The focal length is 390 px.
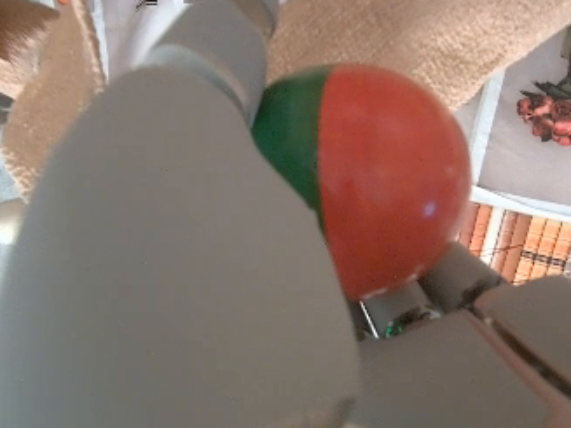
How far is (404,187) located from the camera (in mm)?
90

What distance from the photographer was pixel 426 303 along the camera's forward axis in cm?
10.1

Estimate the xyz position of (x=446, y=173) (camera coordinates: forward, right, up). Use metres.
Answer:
(0.095, 0.039, 0.009)

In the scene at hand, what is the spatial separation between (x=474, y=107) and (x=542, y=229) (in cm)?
15.6

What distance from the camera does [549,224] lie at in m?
0.45

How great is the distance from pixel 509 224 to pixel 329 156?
0.46 m

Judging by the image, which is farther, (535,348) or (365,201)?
(365,201)

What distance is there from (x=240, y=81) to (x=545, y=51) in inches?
19.07

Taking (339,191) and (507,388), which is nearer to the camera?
(507,388)

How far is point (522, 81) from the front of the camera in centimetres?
45.1

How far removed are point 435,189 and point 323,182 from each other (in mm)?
28

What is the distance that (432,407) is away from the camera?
0.05m

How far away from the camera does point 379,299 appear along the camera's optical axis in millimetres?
102

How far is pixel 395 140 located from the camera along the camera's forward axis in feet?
0.30

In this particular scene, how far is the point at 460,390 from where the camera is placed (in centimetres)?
5.2

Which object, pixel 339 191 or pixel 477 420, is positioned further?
pixel 339 191

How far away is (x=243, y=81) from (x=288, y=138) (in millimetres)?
15

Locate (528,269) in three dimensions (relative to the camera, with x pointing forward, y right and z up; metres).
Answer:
(0.459, 0.293, -0.063)

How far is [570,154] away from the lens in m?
0.43

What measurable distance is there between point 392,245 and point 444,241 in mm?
17

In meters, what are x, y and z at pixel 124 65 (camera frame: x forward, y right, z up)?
(0.748, -0.297, 0.250)
